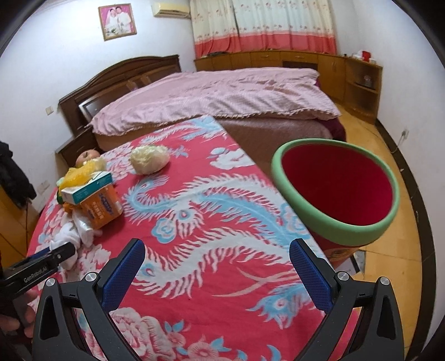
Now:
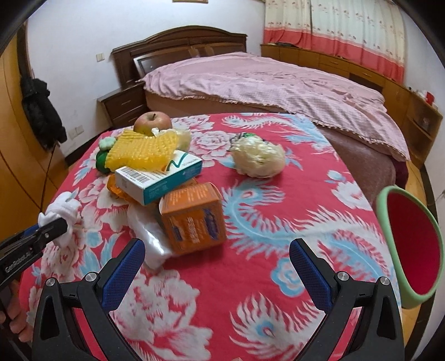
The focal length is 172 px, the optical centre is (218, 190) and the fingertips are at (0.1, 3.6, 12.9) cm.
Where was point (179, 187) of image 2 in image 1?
[97, 191]
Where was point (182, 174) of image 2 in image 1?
[97, 183]
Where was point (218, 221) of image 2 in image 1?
[109, 200]
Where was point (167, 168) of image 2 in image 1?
[87, 182]
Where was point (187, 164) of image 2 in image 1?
[99, 177]
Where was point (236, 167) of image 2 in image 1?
[136, 171]
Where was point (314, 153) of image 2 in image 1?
[203, 141]
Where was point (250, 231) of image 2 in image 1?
[141, 207]
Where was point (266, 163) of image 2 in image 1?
[149, 160]
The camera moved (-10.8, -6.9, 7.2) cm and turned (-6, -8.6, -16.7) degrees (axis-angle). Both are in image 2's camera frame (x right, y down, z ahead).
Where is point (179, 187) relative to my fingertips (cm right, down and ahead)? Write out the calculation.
In image 1: (97, 191)
Lens distortion: too large to triangulate
Depth ≈ 17.5 cm
Right of the camera = (x - centre x) · depth / focal length = (179 - 218) · 17.5 / 172 = -4.0 cm
Down from the camera = (y - centre y) · depth / focal length = (187 - 190) · 17.5 / 172 = -0.3 cm
Offset = (right, down, depth) - fingertips = (-4.0, -0.3, 17.5) - (0.1, 3.6, 12.9) = (-4.1, -3.9, 4.6) cm
Would closing now pinch that exact spot? no
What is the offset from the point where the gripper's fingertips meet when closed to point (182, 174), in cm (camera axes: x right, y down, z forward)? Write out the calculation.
In image 1: (97, 183)
Lens distortion: too large to triangulate
Depth ≈ 17.3 cm
Right of the camera = (x - centre x) · depth / focal length = (182 - 218) · 17.3 / 172 = -3.6 cm
Down from the camera = (y - centre y) · depth / focal length = (174 - 190) · 17.3 / 172 = -1.6 cm
Offset = (right, down, depth) - fingertips = (-3.6, -1.6, 17.3) - (0.1, 3.6, 12.9) = (-3.7, -5.2, 4.4) cm
Would closing now pinch that exact spot? no
